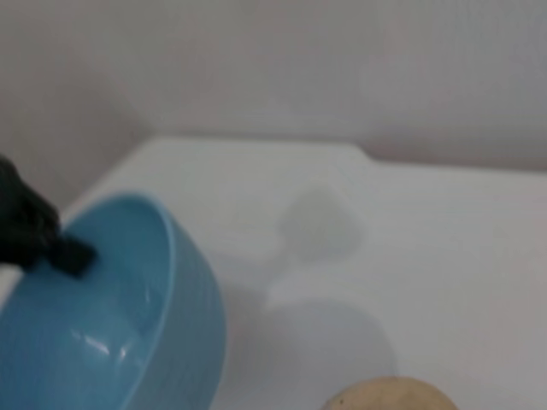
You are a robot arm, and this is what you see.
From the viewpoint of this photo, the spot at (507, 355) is 28.4 centimeters away.
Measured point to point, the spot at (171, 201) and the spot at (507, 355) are 42.0 centimeters apart.
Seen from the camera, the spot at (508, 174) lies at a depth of 38.6 centimeters.
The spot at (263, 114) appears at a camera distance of 57.2 centimeters.
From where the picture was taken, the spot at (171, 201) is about 61.0 centimeters away.
